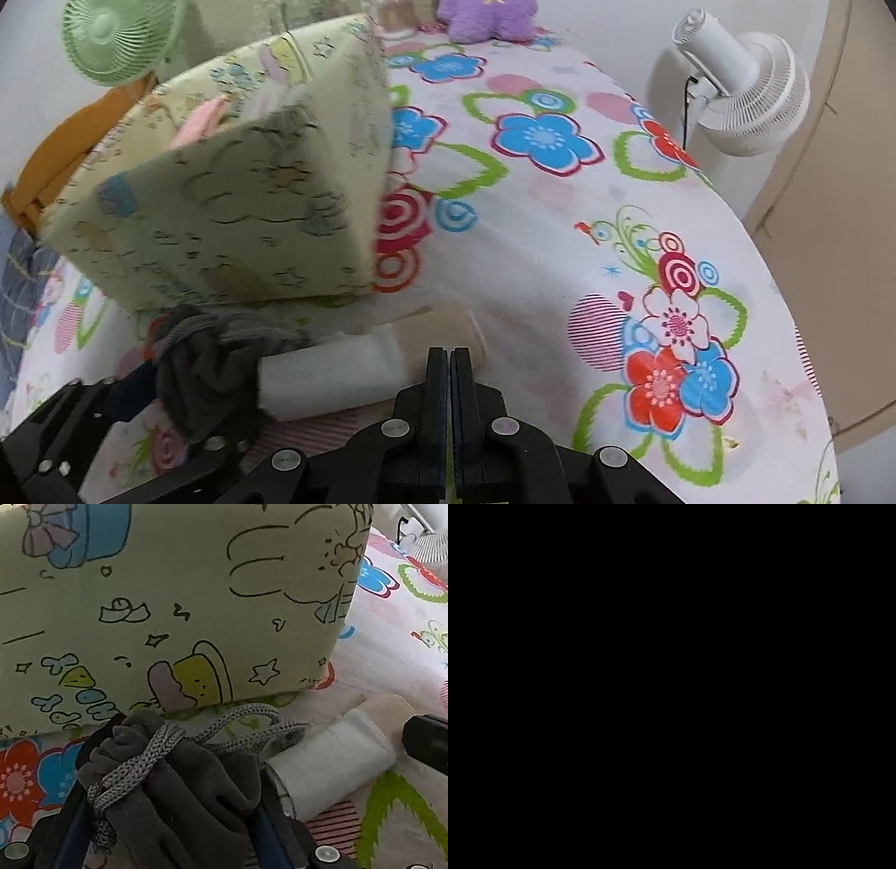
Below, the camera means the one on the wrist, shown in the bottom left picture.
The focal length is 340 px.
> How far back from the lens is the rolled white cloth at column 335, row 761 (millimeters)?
125 millimeters
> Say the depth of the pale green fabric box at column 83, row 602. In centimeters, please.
8.8 centimeters
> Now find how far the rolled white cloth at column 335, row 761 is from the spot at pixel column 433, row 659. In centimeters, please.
13.6 centimeters
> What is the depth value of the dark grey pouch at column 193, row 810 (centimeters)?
9.1 centimeters
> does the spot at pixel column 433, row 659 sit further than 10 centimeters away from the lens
Yes
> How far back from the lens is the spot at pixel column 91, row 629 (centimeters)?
9.7 centimeters
